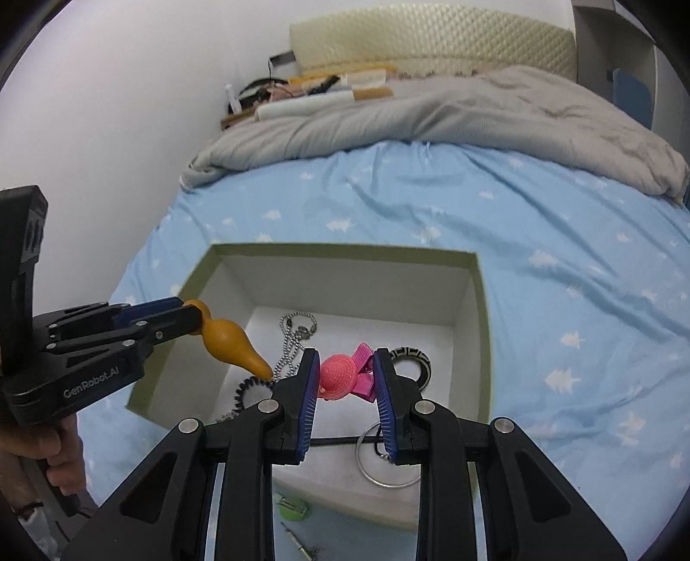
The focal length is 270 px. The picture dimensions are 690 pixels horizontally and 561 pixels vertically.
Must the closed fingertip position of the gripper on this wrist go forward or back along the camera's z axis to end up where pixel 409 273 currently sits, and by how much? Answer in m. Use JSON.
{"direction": "forward", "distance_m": 0.075}

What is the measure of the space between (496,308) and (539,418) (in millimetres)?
127

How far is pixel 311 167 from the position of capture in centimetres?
52.8

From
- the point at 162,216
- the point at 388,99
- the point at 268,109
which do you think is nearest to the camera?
the point at 388,99

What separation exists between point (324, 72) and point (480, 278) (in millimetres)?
1643

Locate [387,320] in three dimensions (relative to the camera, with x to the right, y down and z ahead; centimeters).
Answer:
(4.6, 3.4, 26.9)

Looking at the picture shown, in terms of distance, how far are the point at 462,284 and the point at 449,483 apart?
171mm

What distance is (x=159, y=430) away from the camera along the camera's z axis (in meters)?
0.227

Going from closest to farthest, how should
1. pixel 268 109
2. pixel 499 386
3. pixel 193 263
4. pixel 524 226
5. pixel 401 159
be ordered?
pixel 499 386 → pixel 524 226 → pixel 193 263 → pixel 401 159 → pixel 268 109

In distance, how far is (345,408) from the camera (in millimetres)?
226

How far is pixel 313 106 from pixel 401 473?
33.39 inches

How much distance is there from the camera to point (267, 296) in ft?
0.954

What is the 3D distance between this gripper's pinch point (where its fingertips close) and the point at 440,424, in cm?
6.8

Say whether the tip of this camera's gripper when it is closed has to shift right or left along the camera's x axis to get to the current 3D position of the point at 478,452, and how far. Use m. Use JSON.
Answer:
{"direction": "right", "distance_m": 0.040}

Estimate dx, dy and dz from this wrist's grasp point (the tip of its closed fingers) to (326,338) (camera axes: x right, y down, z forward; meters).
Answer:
(-0.018, 0.017, 0.144)

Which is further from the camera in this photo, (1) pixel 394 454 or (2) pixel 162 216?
(2) pixel 162 216

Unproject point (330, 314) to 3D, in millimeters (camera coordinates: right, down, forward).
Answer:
(-13, 29, 288)

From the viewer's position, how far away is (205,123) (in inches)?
44.58

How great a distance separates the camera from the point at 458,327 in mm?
219

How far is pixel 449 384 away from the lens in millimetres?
215

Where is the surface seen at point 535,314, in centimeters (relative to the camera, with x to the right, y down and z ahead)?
(20.9, 2.8, 23.0)

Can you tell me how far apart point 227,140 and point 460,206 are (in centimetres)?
60.7

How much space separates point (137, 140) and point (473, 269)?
130.9 centimetres

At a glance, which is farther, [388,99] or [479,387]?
[388,99]

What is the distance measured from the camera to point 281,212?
0.435 meters

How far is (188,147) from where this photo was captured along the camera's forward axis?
1.069 m
